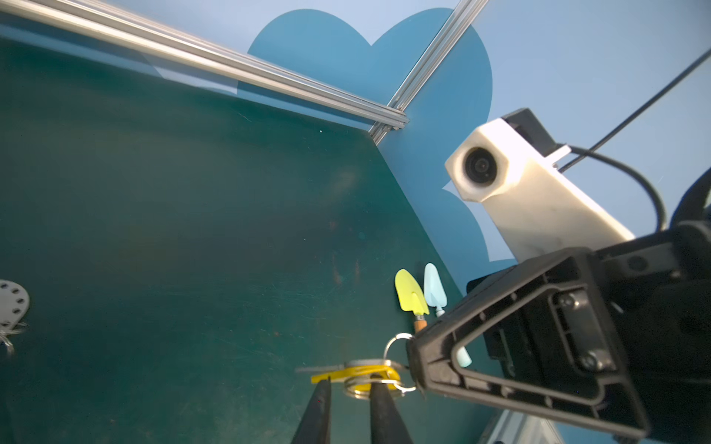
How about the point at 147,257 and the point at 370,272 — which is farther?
the point at 370,272

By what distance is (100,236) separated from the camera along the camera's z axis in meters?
0.260

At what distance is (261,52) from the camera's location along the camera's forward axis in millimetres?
443

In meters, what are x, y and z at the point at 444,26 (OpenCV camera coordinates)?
(0.207, -0.442, 0.545)

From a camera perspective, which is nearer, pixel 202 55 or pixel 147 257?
pixel 147 257

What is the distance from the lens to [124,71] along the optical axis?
36.8 centimetres

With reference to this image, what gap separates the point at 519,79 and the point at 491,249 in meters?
0.330

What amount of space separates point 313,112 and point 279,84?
14.3cm

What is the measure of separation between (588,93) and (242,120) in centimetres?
61.8

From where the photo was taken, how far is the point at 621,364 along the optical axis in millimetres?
90

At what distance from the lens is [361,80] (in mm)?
572

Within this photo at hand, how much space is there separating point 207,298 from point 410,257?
0.394m

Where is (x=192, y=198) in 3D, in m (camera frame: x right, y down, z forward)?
(-0.212, -0.056, 0.335)

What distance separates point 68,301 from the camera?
0.225 meters

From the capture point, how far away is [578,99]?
0.448 metres

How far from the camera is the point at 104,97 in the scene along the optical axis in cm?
33.3

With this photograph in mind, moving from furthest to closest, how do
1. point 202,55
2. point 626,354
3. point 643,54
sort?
point 643,54, point 202,55, point 626,354

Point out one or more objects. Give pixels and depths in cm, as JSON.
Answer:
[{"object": "yellow trowel", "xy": [409, 296], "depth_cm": 46.9}, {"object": "pale blue trowel", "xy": [434, 288], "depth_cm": 51.8}]
